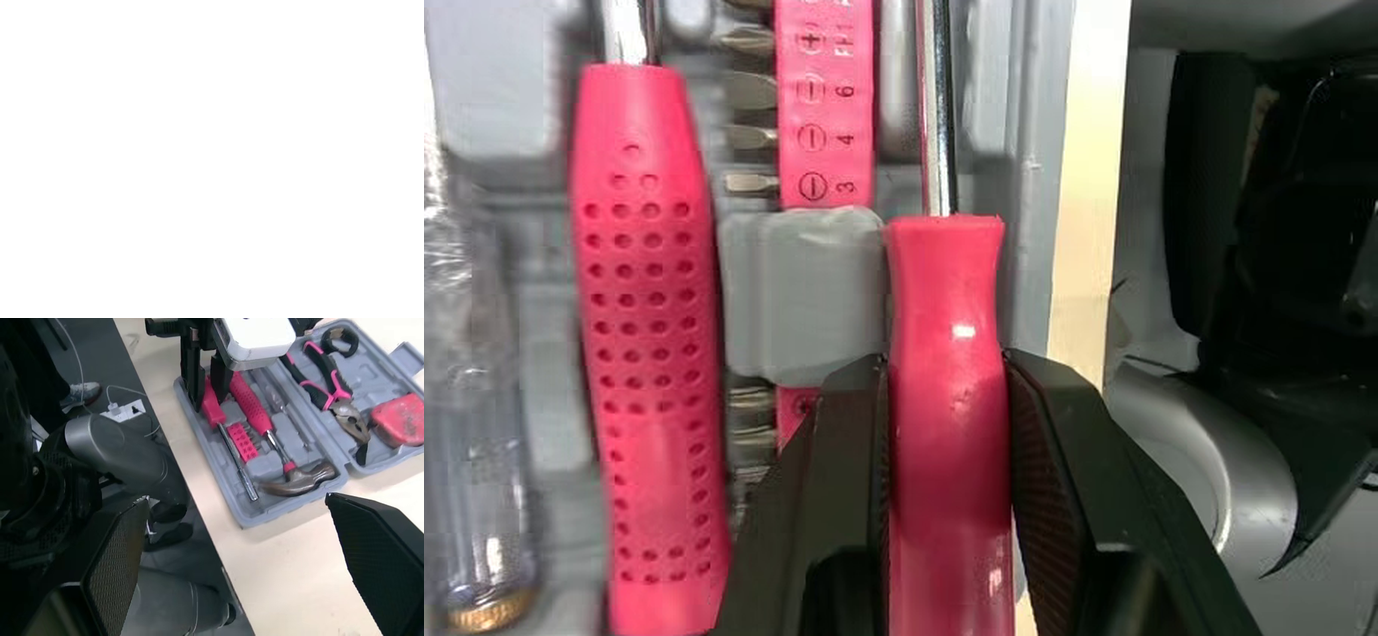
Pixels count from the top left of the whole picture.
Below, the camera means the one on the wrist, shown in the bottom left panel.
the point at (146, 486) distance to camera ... 19.3 in.
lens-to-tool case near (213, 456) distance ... 10.8 in.
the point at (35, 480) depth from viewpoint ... 10.8 in.
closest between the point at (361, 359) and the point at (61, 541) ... The point at (61, 541).
